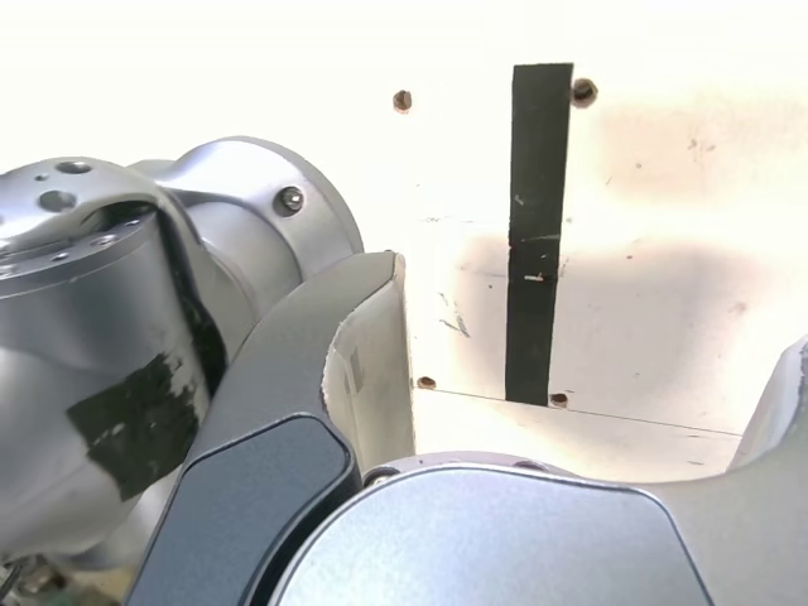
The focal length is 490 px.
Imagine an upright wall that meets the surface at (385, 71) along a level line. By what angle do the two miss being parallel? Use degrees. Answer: 90
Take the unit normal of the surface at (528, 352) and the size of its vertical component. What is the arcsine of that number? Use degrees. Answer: 89
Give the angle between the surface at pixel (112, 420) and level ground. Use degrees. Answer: 70
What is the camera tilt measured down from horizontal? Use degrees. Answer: 55
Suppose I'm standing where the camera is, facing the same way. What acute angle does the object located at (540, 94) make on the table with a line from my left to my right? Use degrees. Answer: 85
